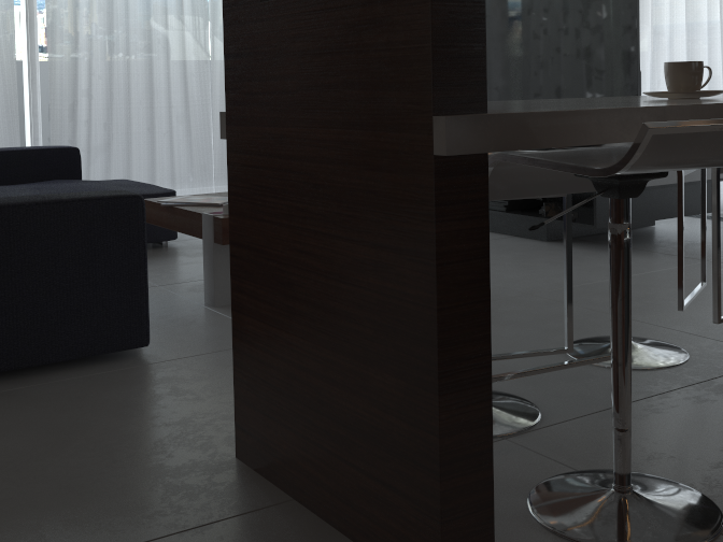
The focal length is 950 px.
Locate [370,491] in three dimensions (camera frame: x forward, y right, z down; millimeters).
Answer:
(1704, 15, 374)

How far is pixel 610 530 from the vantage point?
5.82ft

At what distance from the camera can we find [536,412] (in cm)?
239

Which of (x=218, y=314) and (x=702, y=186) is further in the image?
(x=218, y=314)

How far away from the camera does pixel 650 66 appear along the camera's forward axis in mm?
5946

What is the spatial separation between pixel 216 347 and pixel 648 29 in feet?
13.6

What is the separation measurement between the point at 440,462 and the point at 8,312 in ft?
5.32

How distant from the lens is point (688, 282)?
3850mm

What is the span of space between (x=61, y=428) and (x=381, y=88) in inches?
51.5

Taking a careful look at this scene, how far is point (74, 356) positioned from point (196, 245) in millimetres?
2174

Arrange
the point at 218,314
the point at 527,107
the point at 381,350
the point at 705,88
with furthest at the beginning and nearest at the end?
1. the point at 705,88
2. the point at 218,314
3. the point at 527,107
4. the point at 381,350

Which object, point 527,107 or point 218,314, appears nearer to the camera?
point 527,107

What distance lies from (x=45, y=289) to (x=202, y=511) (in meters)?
1.10

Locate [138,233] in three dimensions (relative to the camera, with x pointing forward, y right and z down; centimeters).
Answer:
(286, -67, -11)

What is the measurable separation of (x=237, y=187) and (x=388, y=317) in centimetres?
58

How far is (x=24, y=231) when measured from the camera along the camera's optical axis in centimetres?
268

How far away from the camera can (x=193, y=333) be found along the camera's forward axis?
126 inches

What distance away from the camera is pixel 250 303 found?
202 centimetres

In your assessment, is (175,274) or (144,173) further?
(144,173)

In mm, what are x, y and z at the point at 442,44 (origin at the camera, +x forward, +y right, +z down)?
(1412, 124, -341)

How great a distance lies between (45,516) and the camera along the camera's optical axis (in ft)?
6.20

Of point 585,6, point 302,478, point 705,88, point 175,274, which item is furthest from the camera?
point 705,88

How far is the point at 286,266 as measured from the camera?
6.11 feet
